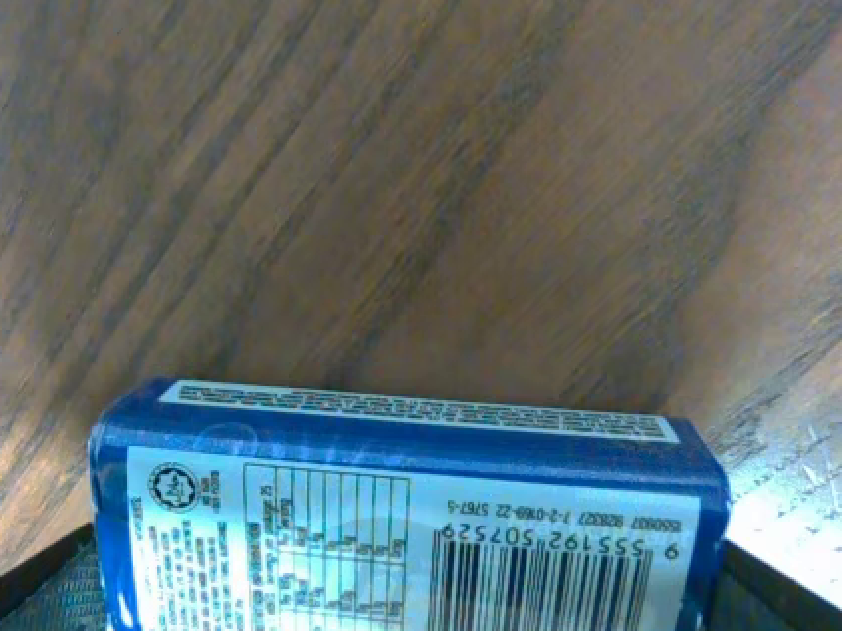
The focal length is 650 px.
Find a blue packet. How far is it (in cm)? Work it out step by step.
Position in the image: (405, 528)
Opposite edges: (96, 525), (716, 571)
Span in the image = √((716 − 96)² + (571 − 525)²) = 622 px
Actual span ≈ 7.5 cm
Depth = focal length × actual span / span in the image = 650 × 7.5 / 622 = 7.8 cm
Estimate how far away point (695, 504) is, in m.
0.070
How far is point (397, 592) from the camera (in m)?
0.079
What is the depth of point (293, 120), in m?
0.086
